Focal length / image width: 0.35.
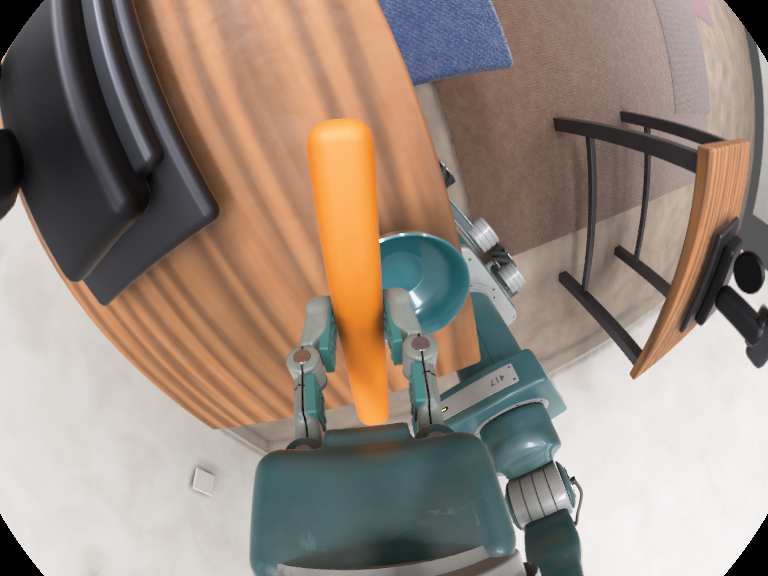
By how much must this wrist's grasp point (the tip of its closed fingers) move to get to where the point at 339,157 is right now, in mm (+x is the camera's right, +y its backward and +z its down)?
(-3, 45, -54)

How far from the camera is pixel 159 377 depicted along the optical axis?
1.270 feet

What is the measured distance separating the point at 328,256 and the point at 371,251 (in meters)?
0.016

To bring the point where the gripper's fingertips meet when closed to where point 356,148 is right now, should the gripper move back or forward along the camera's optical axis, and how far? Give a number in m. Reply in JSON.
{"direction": "back", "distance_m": 0.046}

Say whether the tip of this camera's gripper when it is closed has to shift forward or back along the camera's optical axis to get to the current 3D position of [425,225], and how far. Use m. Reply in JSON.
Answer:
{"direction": "forward", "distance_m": 0.170}

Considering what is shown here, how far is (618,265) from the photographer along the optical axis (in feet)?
4.585

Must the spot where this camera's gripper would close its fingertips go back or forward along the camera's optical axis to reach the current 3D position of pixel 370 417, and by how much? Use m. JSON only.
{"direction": "forward", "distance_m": 0.040}

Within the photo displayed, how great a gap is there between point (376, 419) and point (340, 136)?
0.525 feet

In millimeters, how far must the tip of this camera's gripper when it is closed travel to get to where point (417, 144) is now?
201

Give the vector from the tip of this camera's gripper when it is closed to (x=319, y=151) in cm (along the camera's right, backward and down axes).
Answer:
(-0.9, 4.6, -5.6)

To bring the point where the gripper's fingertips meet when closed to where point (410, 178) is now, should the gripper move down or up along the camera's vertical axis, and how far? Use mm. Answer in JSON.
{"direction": "up", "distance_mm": 126}

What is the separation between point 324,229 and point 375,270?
0.025m

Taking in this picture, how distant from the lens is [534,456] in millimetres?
346

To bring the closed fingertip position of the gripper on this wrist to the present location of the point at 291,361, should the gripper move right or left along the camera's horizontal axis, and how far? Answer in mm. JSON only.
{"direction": "left", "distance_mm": 22}

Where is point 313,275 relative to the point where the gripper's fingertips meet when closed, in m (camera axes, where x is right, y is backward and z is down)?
(-0.072, -0.189, -0.029)

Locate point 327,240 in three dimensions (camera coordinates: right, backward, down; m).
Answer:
(-0.020, -0.090, -0.016)

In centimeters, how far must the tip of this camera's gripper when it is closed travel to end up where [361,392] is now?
5.0

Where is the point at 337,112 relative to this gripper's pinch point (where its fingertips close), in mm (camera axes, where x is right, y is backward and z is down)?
(-32, -92, -178)

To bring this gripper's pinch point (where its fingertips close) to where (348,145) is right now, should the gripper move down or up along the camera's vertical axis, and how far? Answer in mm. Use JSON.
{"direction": "up", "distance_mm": 57}

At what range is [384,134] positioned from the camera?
0.751 feet
